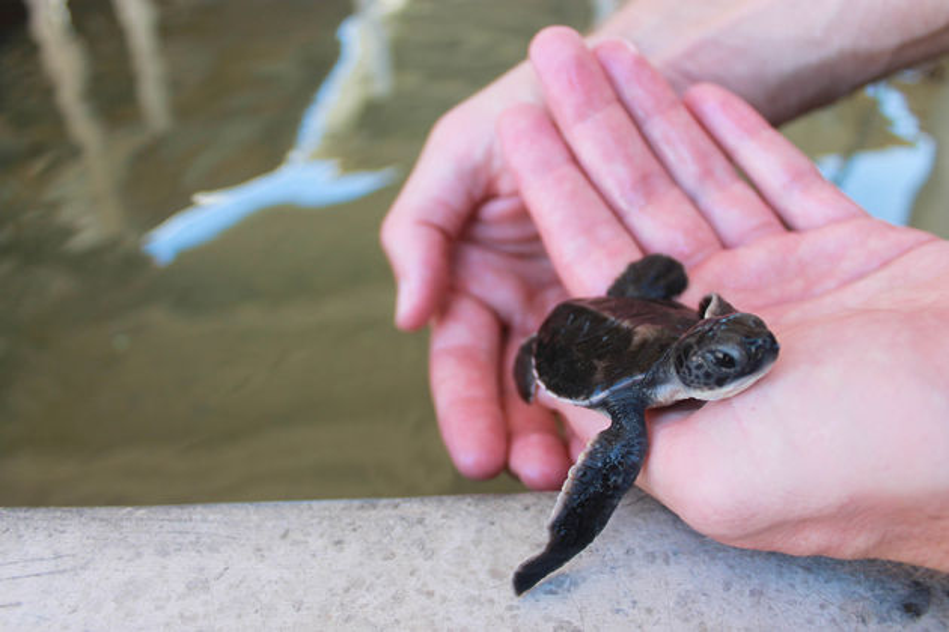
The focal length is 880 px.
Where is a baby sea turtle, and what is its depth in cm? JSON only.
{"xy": [631, 381], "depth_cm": 22.2}
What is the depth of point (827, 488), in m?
0.193
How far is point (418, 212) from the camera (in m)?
0.310
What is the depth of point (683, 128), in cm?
31.1
